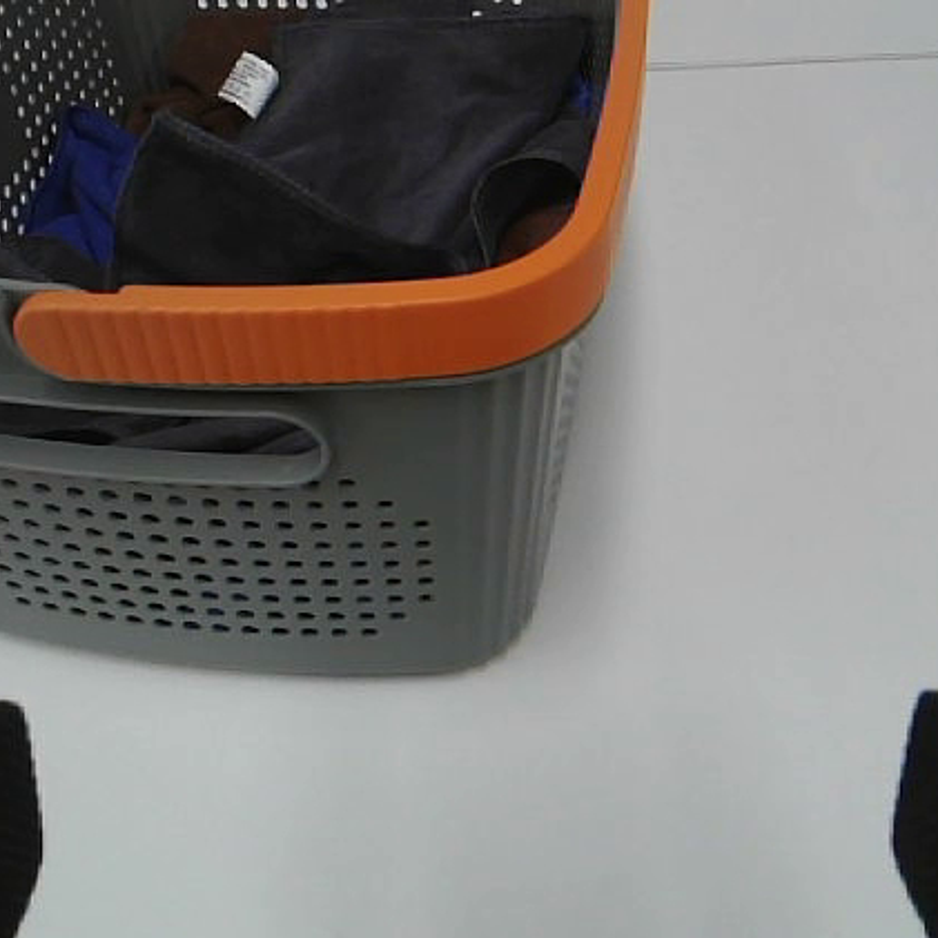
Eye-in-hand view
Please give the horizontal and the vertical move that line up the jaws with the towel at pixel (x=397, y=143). 27mm to the left, then 39mm up
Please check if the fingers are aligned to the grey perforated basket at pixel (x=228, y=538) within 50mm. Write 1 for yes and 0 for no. 0
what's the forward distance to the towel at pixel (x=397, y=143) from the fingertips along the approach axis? 439mm
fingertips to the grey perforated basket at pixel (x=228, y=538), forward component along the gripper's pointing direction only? 207mm
